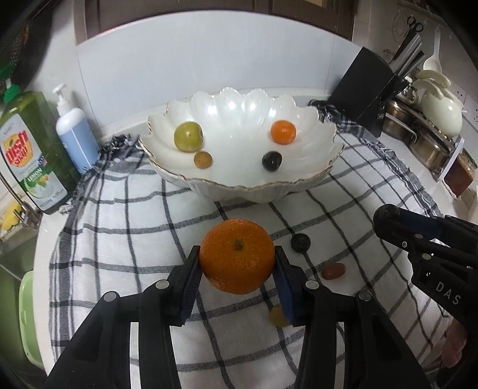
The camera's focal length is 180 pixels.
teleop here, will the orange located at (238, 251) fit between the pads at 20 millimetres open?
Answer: No.
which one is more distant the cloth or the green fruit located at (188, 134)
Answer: The green fruit.
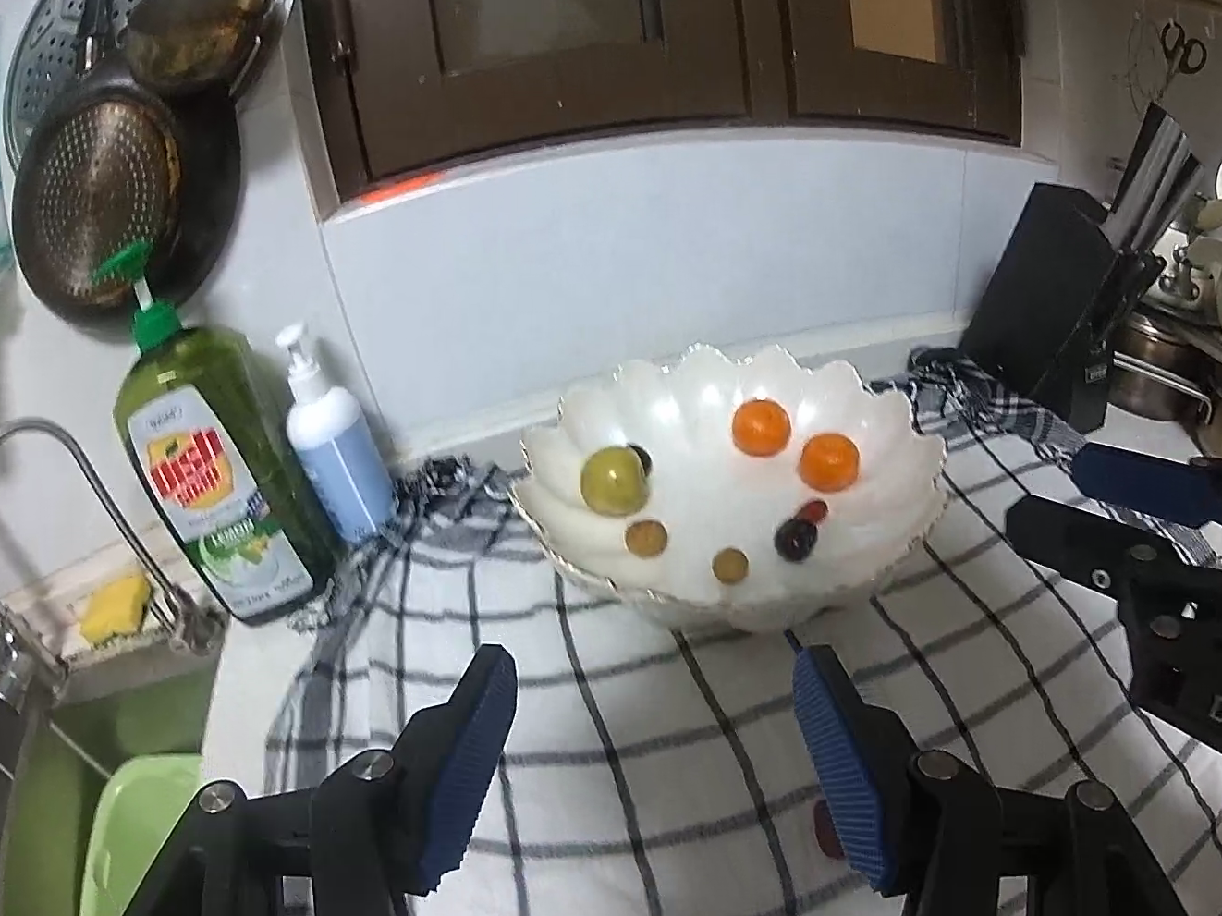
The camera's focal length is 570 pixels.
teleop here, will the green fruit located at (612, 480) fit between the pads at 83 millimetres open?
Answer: Yes.
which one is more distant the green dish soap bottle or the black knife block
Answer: The black knife block.
